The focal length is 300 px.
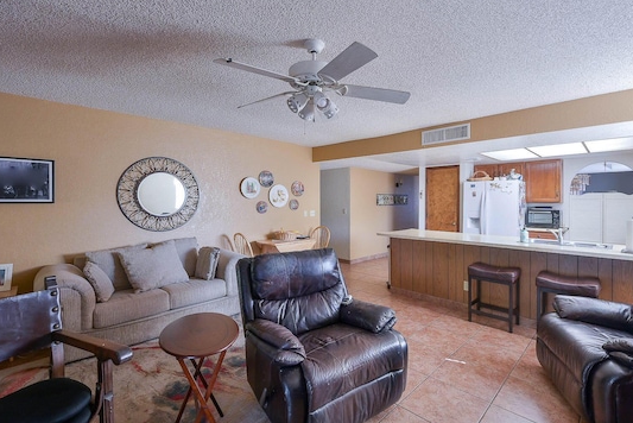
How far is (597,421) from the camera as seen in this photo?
1.65 metres

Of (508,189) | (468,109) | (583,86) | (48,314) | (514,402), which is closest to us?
(48,314)

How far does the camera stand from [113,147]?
12.1ft

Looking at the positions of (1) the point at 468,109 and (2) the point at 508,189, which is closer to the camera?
(1) the point at 468,109

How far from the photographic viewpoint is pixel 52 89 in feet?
9.70

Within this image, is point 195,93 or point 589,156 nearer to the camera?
point 195,93

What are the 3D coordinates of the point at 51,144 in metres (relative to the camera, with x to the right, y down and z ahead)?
(-2.78, -0.72, 3.33)

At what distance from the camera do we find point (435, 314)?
362 centimetres

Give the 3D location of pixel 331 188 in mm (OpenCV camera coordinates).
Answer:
(390, -544, 6877)

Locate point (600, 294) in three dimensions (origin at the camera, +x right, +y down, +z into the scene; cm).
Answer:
(281, 81, 278)

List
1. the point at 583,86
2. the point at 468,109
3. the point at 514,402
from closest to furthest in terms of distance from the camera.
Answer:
1. the point at 514,402
2. the point at 583,86
3. the point at 468,109

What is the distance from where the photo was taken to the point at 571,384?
1831mm

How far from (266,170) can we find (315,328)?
129 inches

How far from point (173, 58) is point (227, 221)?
272 centimetres

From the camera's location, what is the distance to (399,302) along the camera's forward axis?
4072 millimetres

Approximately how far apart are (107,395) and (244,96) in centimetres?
253

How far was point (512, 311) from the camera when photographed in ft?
10.1

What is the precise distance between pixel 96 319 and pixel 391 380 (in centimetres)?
263

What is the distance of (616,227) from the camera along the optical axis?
182 inches

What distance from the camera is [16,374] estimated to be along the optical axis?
2628 mm

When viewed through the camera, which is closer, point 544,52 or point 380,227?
point 544,52

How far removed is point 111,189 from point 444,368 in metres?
4.02

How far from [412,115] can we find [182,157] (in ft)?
10.1
